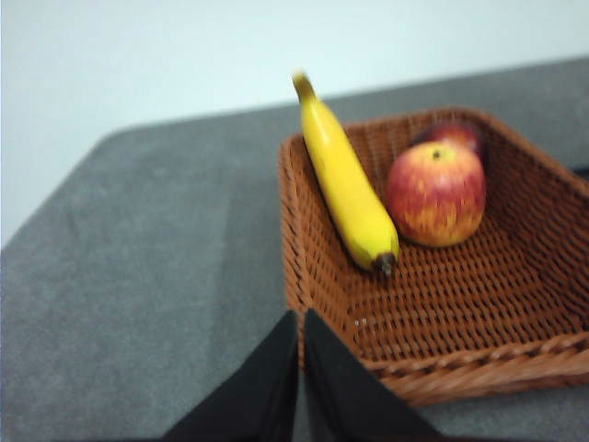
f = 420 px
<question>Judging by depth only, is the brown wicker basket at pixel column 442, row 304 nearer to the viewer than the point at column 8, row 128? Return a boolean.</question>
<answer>True</answer>
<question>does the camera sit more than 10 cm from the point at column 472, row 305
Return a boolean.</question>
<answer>True</answer>
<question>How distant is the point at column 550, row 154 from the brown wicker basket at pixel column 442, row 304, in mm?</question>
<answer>Approximately 254 mm.</answer>
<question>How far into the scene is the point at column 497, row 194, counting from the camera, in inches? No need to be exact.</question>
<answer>Approximately 13 in.</answer>
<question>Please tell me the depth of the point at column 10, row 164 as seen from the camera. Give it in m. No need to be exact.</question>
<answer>Approximately 0.71 m.</answer>
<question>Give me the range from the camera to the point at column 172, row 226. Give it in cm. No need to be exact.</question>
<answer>Approximately 40 cm.</answer>
